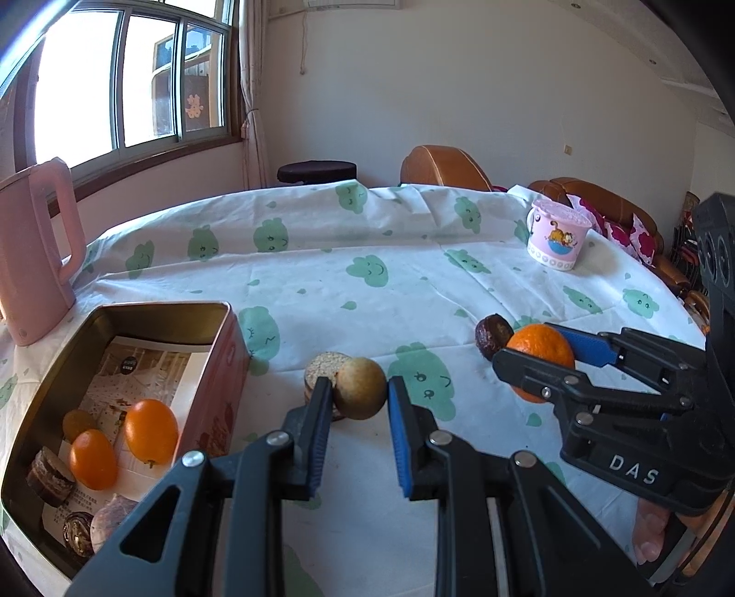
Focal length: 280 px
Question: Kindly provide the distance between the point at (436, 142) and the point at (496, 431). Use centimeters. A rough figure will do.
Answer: About 249 centimeters, straight-line.

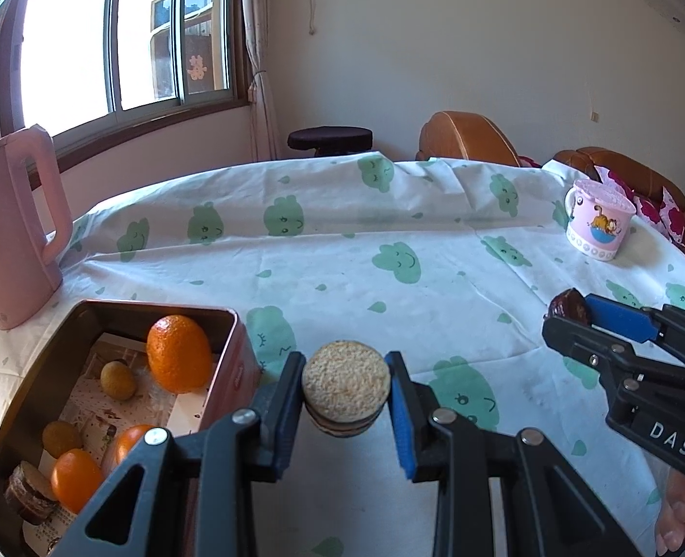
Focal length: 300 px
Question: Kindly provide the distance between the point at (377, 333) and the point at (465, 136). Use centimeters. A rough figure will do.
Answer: About 125 centimeters, straight-line.

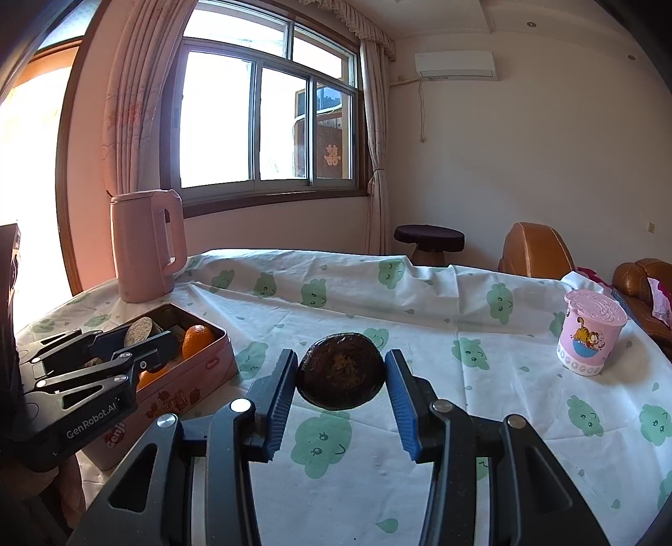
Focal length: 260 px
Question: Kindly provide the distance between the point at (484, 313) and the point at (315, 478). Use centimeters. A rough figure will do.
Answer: About 30 centimeters, straight-line.

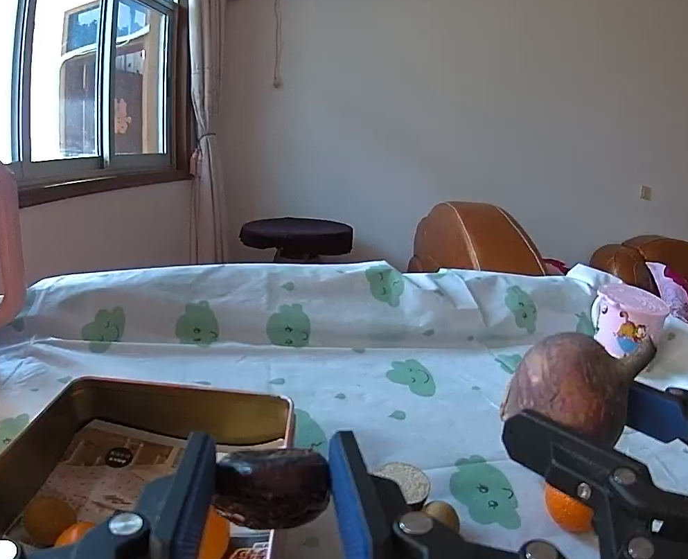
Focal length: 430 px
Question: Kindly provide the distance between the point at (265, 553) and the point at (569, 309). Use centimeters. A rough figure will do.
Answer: About 50 centimeters, straight-line.

